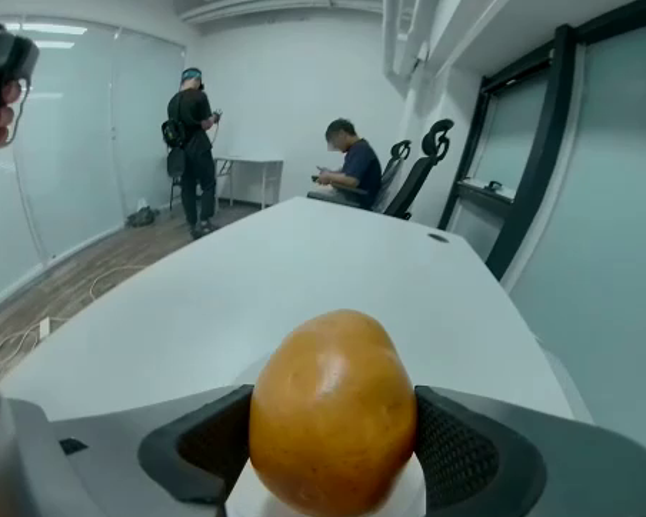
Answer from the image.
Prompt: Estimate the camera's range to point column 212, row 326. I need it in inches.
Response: 8.7in

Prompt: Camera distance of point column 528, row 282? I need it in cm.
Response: 70.2cm

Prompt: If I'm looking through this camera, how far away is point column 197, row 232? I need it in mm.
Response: 2100mm

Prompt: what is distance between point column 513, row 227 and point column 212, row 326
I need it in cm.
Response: 115.1cm

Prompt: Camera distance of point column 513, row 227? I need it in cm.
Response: 77.4cm

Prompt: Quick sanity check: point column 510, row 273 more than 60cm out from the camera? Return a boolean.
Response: True

